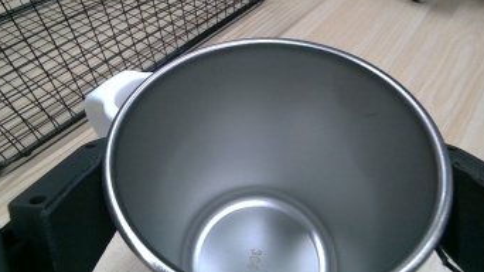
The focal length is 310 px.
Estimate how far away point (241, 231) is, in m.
0.122
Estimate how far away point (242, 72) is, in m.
0.102
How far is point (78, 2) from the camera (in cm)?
35.8
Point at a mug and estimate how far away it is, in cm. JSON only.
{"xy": [279, 177], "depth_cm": 12.3}
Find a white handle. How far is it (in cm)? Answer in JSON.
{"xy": [113, 99], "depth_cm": 10.3}
